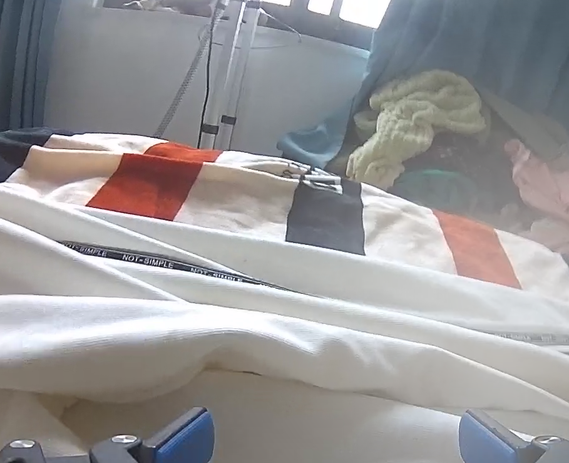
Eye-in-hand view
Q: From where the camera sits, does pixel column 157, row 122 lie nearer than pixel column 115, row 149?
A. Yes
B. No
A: B.
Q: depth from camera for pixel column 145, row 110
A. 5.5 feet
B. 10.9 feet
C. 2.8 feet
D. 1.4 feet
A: A.
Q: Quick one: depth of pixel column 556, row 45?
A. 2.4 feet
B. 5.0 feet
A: B.
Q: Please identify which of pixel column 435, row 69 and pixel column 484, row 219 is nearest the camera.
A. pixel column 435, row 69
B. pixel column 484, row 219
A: B.
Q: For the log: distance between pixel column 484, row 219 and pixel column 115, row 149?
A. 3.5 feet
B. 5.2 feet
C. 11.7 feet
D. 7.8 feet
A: A.
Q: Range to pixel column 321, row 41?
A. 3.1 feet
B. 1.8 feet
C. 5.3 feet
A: C.
